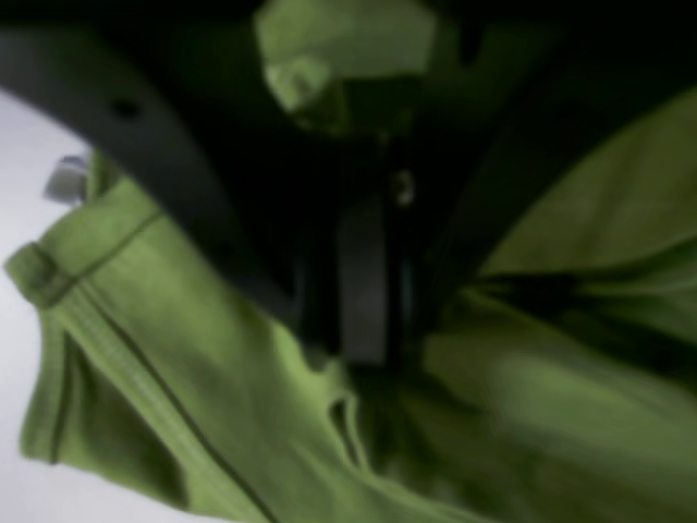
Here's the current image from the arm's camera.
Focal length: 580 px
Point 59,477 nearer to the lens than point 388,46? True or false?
False.
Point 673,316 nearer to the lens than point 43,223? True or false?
True.
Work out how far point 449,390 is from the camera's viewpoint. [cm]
12.9 centimetres.
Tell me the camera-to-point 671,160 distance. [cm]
13.0 centimetres.
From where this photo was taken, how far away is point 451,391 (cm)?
12.9 centimetres.
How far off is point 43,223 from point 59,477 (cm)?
6.8 centimetres.
